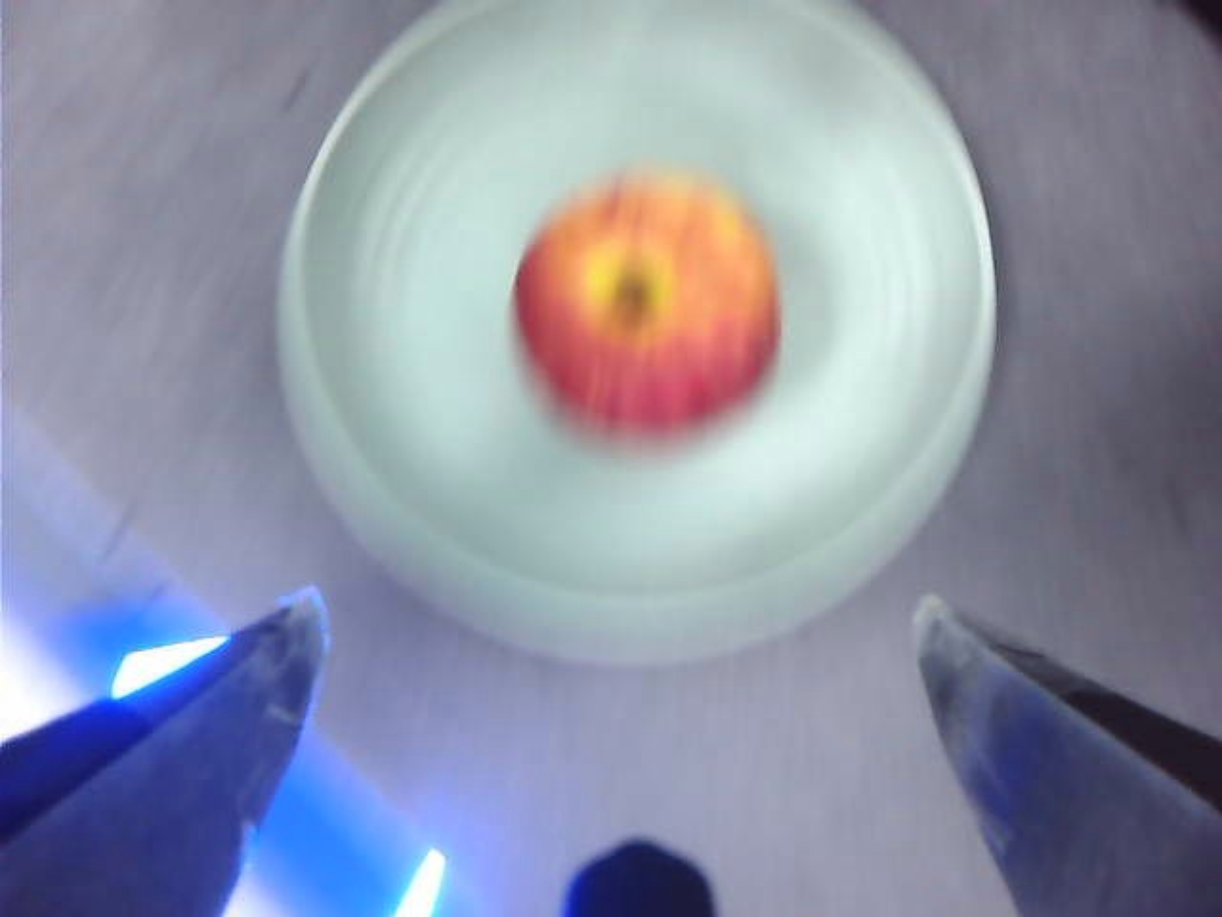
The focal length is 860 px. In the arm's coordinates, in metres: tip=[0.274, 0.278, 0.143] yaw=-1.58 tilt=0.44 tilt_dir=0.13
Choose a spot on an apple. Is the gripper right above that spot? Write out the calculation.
Apple: pixel (646, 277)
Going straight down, the gripper lands at: (649, 568)
Offset right in the picture ≈ 0.000 m
Offset up in the picture ≈ 0.071 m
Picture right, in the arm's axes = (cos(yaw), sin(yaw)) = (cos(-1.58), sin(-1.58)) = (-0.009, -1.000)
Picture up, in the arm's axes = (-sin(yaw), cos(yaw)) = (1.000, -0.009)
Move = offset right · picture right + offset up · picture up = 0.000 · (-0.009, -1.000) + 0.071 · (1.000, -0.009) = (0.071, -0.001) m
Goal = tip + move = (0.274, 0.278) + (0.071, -0.001) = (0.345, 0.277) m
Distance to move = √(0.071² + (-0.001)²) = 0.071 m
Lined up (within 0.02 m)? 0.071 ≥ 0.02, so no
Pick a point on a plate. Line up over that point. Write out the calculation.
Plate: pixel (575, 545)
Going straight down, the gripper lands at: (649, 568)
Offset right in the picture ≈ -0.023 m
Offset up in the picture ≈ 0.007 m
Picture right, in the arm's axes = (cos(yaw), sin(yaw)) = (cos(-1.58), sin(-1.58)) = (-0.009, -1.000)
Picture up, in the arm's axes = (-sin(yaw), cos(yaw)) = (1.000, -0.009)
Move = offset right · picture right + offset up · picture up = -0.023 · (-0.009, -1.000) + 0.007 · (1.000, -0.009) = (0.007, 0.023) m
Goal = tip + move = (0.274, 0.278) + (0.007, 0.023) = (0.281, 0.301) m
Distance to move = √(0.007² + 0.023²) = 0.024 m
Lined up already (within 0.02 m)? 0.024 ≥ 0.02, so no
